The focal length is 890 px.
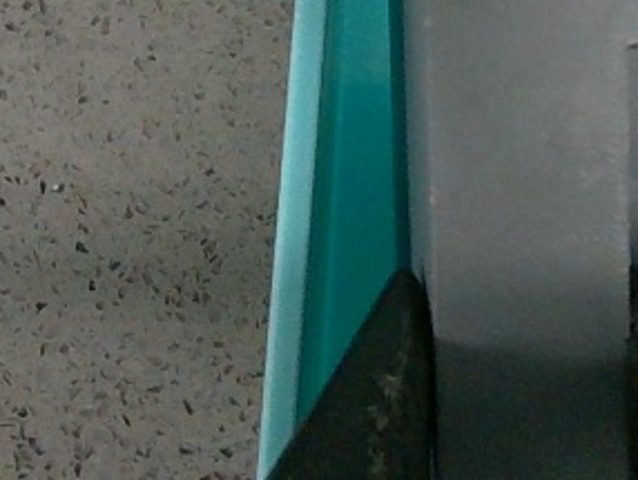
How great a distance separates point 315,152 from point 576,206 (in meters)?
0.039

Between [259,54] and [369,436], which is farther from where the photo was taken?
[259,54]

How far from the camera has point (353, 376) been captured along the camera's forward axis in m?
0.082

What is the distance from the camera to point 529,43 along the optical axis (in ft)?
0.273

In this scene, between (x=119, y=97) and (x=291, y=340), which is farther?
(x=119, y=97)

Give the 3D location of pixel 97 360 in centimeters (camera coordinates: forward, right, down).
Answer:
(20.6, -4.8, 2.6)

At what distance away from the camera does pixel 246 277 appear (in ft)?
0.683

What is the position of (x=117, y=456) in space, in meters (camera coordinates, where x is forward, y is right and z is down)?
(0.204, -0.043, 0.046)

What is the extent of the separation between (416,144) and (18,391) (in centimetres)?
13.9

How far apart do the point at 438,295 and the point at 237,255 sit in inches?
4.92

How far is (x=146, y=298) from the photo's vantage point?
0.207 metres

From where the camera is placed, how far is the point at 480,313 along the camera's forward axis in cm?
8.7

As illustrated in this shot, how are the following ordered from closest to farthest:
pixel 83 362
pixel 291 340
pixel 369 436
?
pixel 369 436, pixel 291 340, pixel 83 362

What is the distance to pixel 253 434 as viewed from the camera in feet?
0.672

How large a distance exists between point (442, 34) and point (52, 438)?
0.151 m

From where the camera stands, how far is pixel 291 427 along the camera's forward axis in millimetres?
105

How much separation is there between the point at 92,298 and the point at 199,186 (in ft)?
0.111

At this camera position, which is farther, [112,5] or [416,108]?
[112,5]

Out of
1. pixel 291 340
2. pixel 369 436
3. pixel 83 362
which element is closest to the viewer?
pixel 369 436

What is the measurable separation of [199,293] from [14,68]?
6.8 centimetres

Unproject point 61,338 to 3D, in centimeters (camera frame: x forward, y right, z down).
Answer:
(20.6, -5.6, 2.1)

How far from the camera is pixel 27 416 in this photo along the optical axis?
20.4 centimetres

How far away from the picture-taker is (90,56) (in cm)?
21.2
